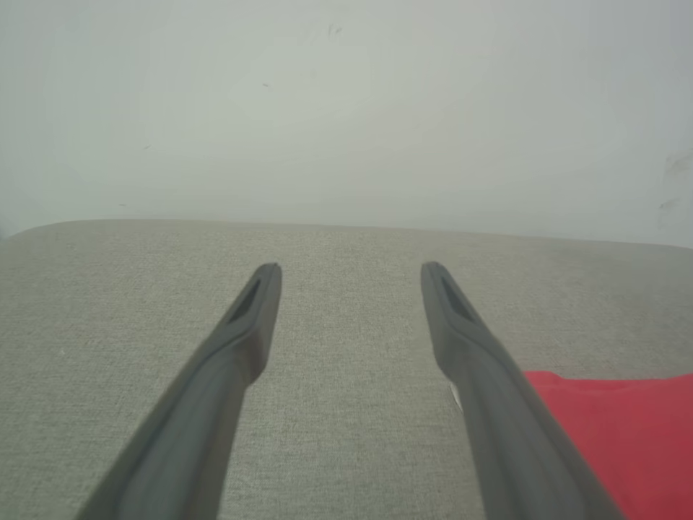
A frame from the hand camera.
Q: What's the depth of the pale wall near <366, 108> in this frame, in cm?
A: 59.8 cm
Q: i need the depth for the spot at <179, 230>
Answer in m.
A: 0.456 m
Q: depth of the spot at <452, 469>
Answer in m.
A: 0.210 m
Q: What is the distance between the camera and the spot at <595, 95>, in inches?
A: 23.6 in
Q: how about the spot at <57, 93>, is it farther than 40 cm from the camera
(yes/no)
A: yes
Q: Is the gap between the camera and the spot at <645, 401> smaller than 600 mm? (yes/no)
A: yes
